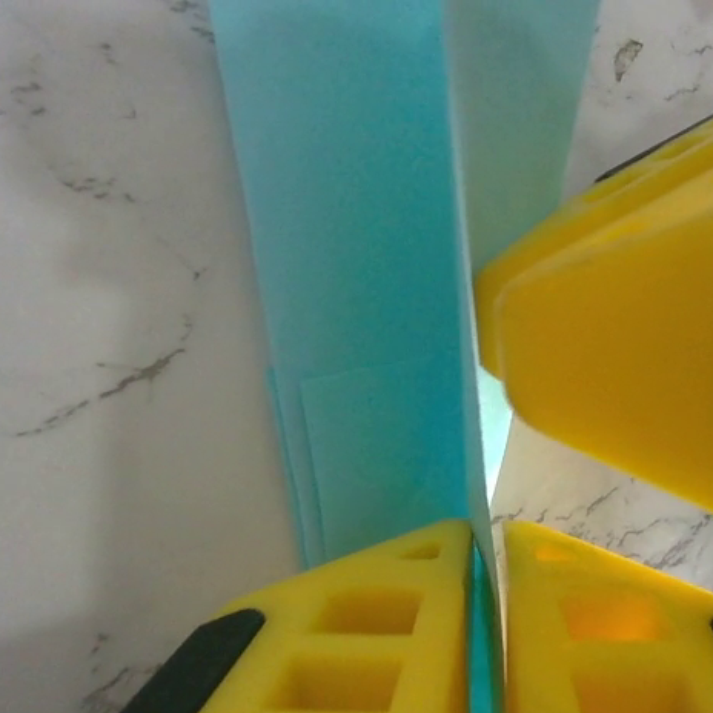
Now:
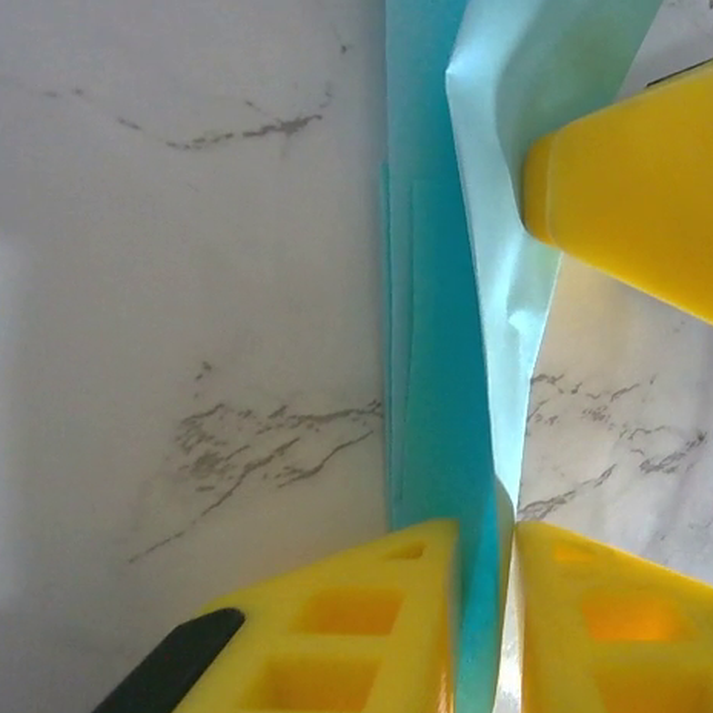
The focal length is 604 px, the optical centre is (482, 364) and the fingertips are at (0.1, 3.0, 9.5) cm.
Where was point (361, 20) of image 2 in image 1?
[213, 241]
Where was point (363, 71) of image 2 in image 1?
[228, 286]
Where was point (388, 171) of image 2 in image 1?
[270, 374]
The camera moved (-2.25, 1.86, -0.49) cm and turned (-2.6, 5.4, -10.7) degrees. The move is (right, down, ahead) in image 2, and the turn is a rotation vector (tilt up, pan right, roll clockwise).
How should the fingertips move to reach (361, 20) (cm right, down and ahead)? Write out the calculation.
In image 1: (213, 241)
Lens distortion: small
Without the rotation = (213, 241) rotated by (2.6, -5.4, 10.7) degrees = (170, 149)
Shift in x = 170 − 361 = -191 px
Pixels from centre = 170 − 482 = -312 px
Depth = (focal length × move right − pixels from centre × move ahead) ÷ shift = (604 × (-2.25) − (-312) × (-0.49)) ÷ (-191) = (-1359 − 152.88) ÷ (-191) = -1511.88 ÷ (-191) = 7.9 cm
Right of the camera = (x − centre x) × depth ÷ focal length = (361 − 482) × 7.9 ÷ 604 = -1.6 cm
Down from the camera = (y − centre y) × depth ÷ focal length = (20 − 364) × 7.9 ÷ 604 = -4.5 cm
From the fingertips = (right, down, depth) − fingertips = (-1.6, -4.5, 7.9) − (0.1, 3.0, 9.5) = (-1.7, -7.5, -1.6) cm
Would closing now pinch that exact spot? no
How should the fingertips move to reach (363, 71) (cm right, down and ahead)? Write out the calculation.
In image 1: (228, 286)
Lens distortion: small
Without the rotation = (228, 286) rotated by (2.6, -5.4, 10.7) degrees = (179, 200)
Shift in x = 179 − 363 = -184 px
Pixels from centre = 179 − 482 = -303 px
Depth = (focal length × move right − pixels from centre × move ahead) ÷ shift = (604 × (-2.25) − (-303) × (-0.49)) ÷ (-184) = (-1359 − 148.47) ÷ (-184) = -1507.47 ÷ (-184) = 8.2 cm
Right of the camera = (x − centre x) × depth ÷ focal length = (363 − 482) × 8.2 ÷ 604 = -1.6 cm
Down from the camera = (y − centre y) × depth ÷ focal length = (71 − 364) × 8.2 ÷ 604 = -4.0 cm
From the fingertips = (right, down, depth) − fingertips = (-1.6, -4.0, 8.2) − (0.1, 3.0, 9.5) = (-1.7, -7.0, -1.3) cm
Would closing now pinch that exact spot? no
